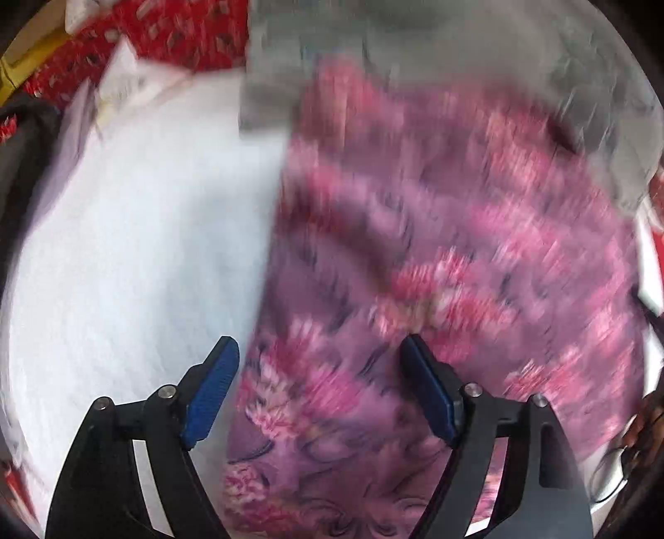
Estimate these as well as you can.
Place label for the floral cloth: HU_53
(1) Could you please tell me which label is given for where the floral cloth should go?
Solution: The floral cloth should go to the place labelled HU_53.
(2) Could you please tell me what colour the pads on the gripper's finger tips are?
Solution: The pads on the gripper's finger tips are blue.
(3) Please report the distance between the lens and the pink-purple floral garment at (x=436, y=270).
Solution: 10.9 centimeters
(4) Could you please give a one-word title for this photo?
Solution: Fabrics
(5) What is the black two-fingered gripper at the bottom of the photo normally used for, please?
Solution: Grasping and moving objects
